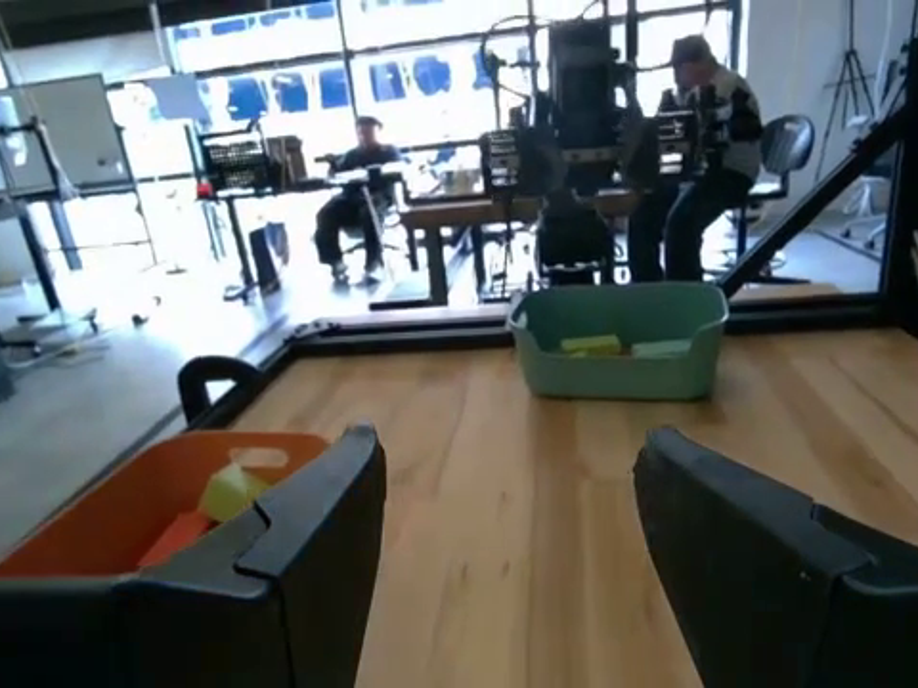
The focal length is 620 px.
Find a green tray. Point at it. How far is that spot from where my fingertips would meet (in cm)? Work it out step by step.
Where the fingertips would meet: pixel (508, 458), depth ≈ 11.0 cm
Green tray: pixel (668, 314), depth ≈ 67.9 cm
Forward = object depth - fingertip depth = 67.9 - 11.0 = 56.9 cm
Right of the fingertips ≈ 22.8 cm
Down from the fingertips ≈ -5.8 cm
Distance = √(forward² + right² + down²) = √(56.9² + 22.8² + (-5.8)²) = 61.6 cm
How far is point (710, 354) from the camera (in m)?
0.56
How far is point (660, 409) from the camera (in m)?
0.57
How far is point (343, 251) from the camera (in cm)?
355.1
